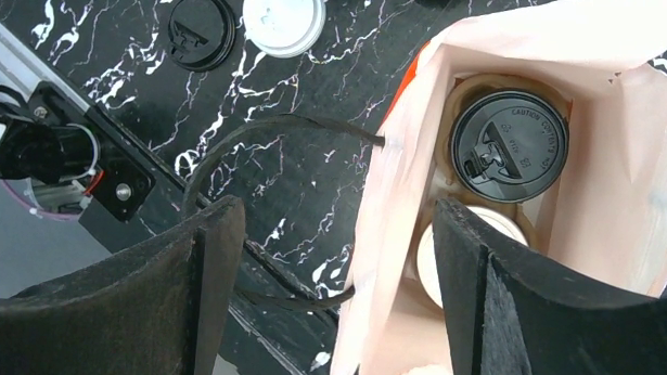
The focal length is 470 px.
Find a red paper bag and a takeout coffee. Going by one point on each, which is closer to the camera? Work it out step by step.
Red paper bag: pixel (626, 168), depth ≈ 27.9 cm
Takeout coffee: pixel (508, 145), depth ≈ 35.6 cm
Depths: 27.9 < 35.6
Closer to the camera: red paper bag
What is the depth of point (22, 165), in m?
0.449
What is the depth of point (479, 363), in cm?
9.6
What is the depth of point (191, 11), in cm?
51.4
